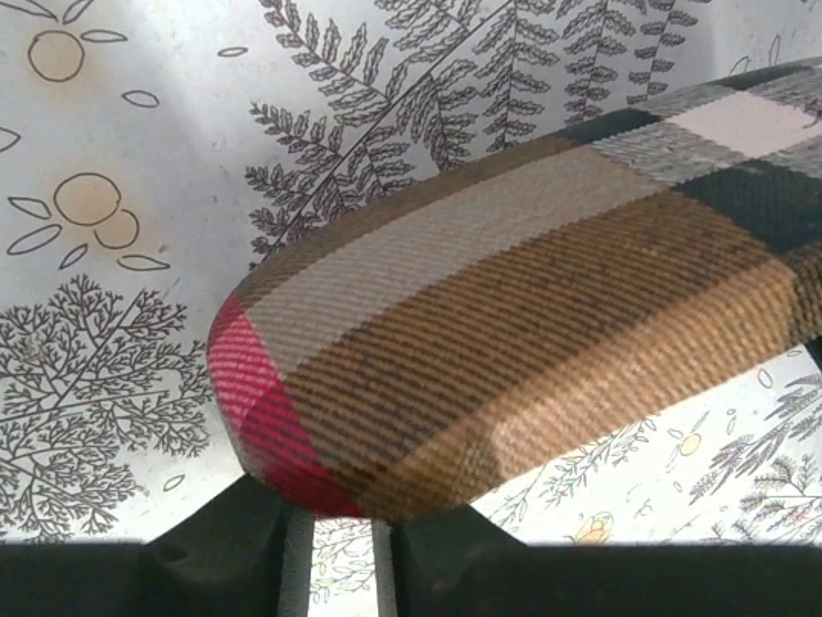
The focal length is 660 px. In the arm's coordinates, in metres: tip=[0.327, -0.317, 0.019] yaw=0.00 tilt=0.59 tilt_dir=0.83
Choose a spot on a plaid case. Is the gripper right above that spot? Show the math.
Plaid case: at (554, 290)
Going straight down, the gripper lands at: (325, 398)
Error right in the picture ≈ 0.001 m
Error up in the picture ≈ 0.053 m
Picture right, in the arm's axes = (cos(yaw), sin(yaw)) = (cos(0.00), sin(0.00)) = (1.000, 0.000)
Picture up, in the arm's axes = (-sin(yaw), cos(yaw)) = (0.000, 1.000)
Move = error right · picture right + error up · picture up = 0.001 · (1.000, 0.000) + 0.053 · (0.000, 1.000) = (0.001, 0.053) m
New position = tip + move = (0.327, -0.317) + (0.001, 0.053) = (0.328, -0.264) m
Length of the move = √(0.001² + 0.053²) = 0.053 m
Lined up (within 0.02 m)? 0.053 ≥ 0.02, so no
